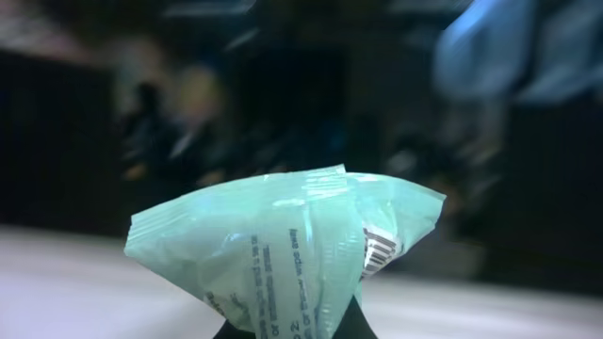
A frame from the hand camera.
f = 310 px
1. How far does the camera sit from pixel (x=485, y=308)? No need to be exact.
31 cm
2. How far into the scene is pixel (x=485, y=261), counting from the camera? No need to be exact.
31 cm
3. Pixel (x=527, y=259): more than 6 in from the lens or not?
yes
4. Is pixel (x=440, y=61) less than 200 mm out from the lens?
no
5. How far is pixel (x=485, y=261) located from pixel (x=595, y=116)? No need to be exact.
16 cm
